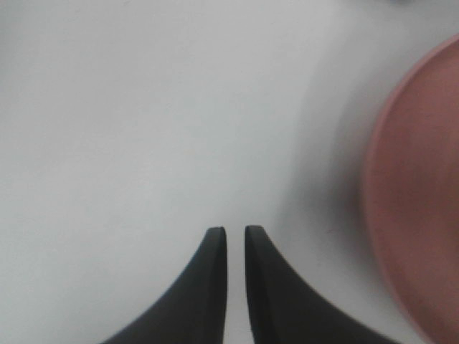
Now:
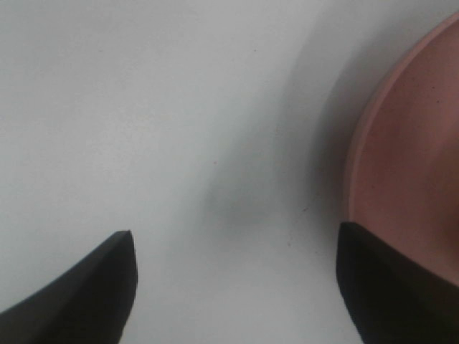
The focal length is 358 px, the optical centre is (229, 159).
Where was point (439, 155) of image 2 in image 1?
[432, 177]
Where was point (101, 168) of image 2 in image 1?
[125, 208]
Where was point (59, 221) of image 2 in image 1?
[87, 261]
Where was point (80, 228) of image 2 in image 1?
[107, 266]
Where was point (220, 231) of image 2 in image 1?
[236, 262]
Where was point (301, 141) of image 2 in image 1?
[304, 172]
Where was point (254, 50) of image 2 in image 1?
[255, 97]
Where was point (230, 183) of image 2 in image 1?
[242, 215]
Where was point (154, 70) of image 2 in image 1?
[170, 120]
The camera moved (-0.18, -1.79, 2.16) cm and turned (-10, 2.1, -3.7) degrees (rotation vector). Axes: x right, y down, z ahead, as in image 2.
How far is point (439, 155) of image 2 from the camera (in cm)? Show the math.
Match in image 1: (432, 177)
Lens distortion: small
With the camera's turn undone = (432, 177) rotated by (10, -2.1, 3.7) degrees = (416, 127)
Shift in y = 127 - 155 = -28 px
Pixels from centre = 127 - 159 = -32 px
Depth = (focal length × move down - pixels from centre × move ahead) / shift = (358 × (-1.79) - (-32) × 2.16) / (-28) = (-640.82 - (-69.12)) / (-28) = -571.7 / (-28) = 20.4 cm
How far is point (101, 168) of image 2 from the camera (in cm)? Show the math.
Match in image 1: (125, 208)
Lens distortion: small
With the camera's turn undone = (125, 208) rotated by (10, -2.1, 3.7) degrees = (110, 138)
Shift in y = 138 - 168 = -30 px
Pixels from centre = 138 - 159 = -21 px
Depth = (focal length × move down - pixels from centre × move ahead) / shift = (358 × (-1.79) - (-21) × 2.16) / (-30) = (-640.82 - (-45.36)) / (-30) = -595.46 / (-30) = 19.8 cm
